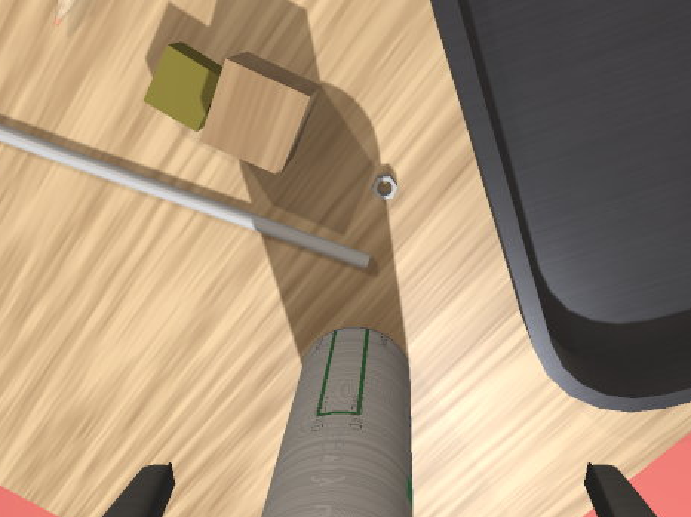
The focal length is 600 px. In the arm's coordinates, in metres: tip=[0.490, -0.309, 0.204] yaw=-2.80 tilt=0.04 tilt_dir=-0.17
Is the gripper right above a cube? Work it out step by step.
Cube: at (258, 111)
Going straight down, the gripper lands at: (391, 230)
Error right in the picture ≈ -0.049 m
Error up in the picture ≈ 0.058 m
Picture right, in the arm's axes = (cos(yaw), sin(yaw)) = (cos(-2.80), sin(-2.80)) = (-0.942, -0.335)
Picture up, in the arm's axes = (-sin(yaw), cos(yaw)) = (0.335, -0.942)
Move = error right × picture right + error up × picture up = -0.049 × (-0.942, -0.335) + 0.058 × (0.335, -0.942) = (0.066, -0.038) m
Target = tip + move = (0.490, -0.309) + (0.066, -0.038) = (0.556, -0.347) m
Distance to move = √(0.066² + (-0.038)²) = 0.076 m
Lined up (within 0.02 m)? 0.076 ≥ 0.02, so no
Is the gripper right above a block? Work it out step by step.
Block: at (184, 85)
Going straight down, the gripper lands at: (391, 230)
Error right in the picture ≈ -0.080 m
Error up in the picture ≈ 0.065 m
Picture right, in the arm's axes = (cos(yaw), sin(yaw)) = (cos(-2.80), sin(-2.80)) = (-0.942, -0.335)
Picture up, in the arm's axes = (-sin(yaw), cos(yaw)) = (0.335, -0.942)
Move = error right × picture right + error up × picture up = -0.080 × (-0.942, -0.335) + 0.065 × (0.335, -0.942) = (0.097, -0.034) m
Target = tip + move = (0.490, -0.309) + (0.097, -0.034) = (0.587, -0.343) m
Distance to move = √(0.097² + (-0.034)²) = 0.103 m
Lined up (within 0.02 m)? 0.103 ≥ 0.02, so no
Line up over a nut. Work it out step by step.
Nut: at (389, 193)
Going straight down, the gripper lands at: (391, 230)
Error right in the picture ≈ -0.002 m
Error up in the picture ≈ 0.019 m
Picture right, in the arm's axes = (cos(yaw), sin(yaw)) = (cos(-2.80), sin(-2.80)) = (-0.942, -0.335)
Picture up, in the arm's axes = (-sin(yaw), cos(yaw)) = (0.335, -0.942)
Move = error right × picture right + error up × picture up = -0.002 × (-0.942, -0.335) + 0.019 × (0.335, -0.942) = (0.008, -0.017) m
Target = tip + move = (0.490, -0.309) + (0.008, -0.017) = (0.498, -0.326) m
Distance to move = √(0.008² + (-0.017)²) = 0.019 m
Lined up before the move (within 0.02 m)? 0.019 < 0.02, so yes
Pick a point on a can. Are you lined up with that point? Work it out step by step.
Can: at (346, 442)
Going straight down, the gripper lands at: (391, 230)
Error right in the picture ≈ -0.015 m
Error up in the picture ≈ -0.048 m
Picture right, in the arm's axes = (cos(yaw), sin(yaw)) = (cos(-2.80), sin(-2.80)) = (-0.942, -0.335)
Picture up, in the arm's axes = (-sin(yaw), cos(yaw)) = (0.335, -0.942)
Move = error right × picture right + error up × picture up = -0.015 × (-0.942, -0.335) + (-0.048) × (0.335, -0.942) = (-0.002, 0.050) m
Target = tip + move = (0.490, -0.309) + (-0.002, 0.050) = (0.488, -0.259) m
Distance to move = √((-0.002)² + 0.050²) = 0.050 m
Lined up (within 0.02 m)? 0.050 ≥ 0.02, so no
